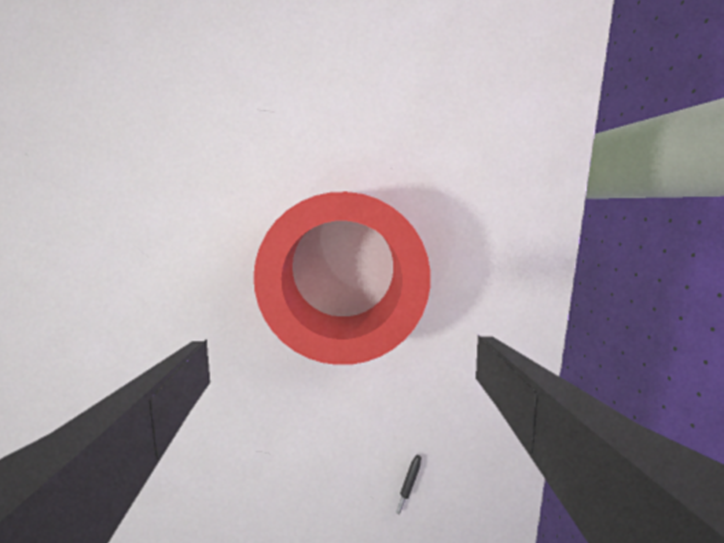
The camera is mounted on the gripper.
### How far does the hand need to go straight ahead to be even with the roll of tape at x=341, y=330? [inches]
4.4 in along the approach axis.

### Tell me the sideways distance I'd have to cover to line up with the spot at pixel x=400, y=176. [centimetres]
It's 4.3 cm right.

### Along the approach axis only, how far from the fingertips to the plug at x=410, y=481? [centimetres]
The plug at x=410, y=481: 13.2 cm.

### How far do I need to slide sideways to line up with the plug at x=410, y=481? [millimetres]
Looks like 56 mm right.

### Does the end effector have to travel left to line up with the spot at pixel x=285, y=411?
Yes

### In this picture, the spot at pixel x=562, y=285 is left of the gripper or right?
Looks like right.

